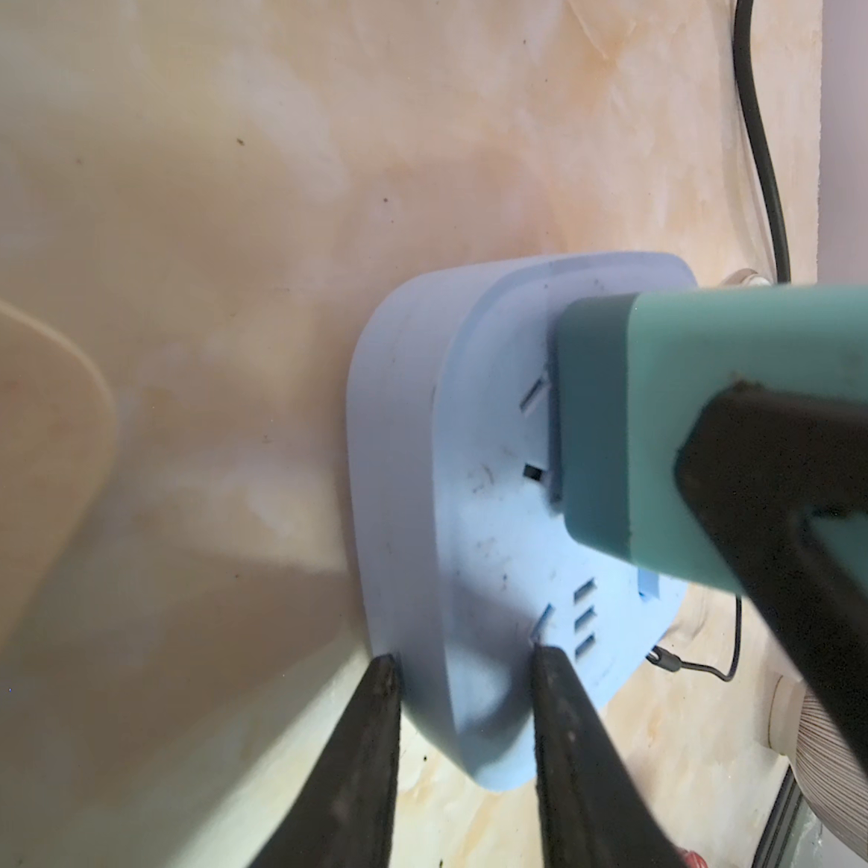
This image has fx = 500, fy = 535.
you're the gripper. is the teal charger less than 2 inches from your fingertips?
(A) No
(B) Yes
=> A
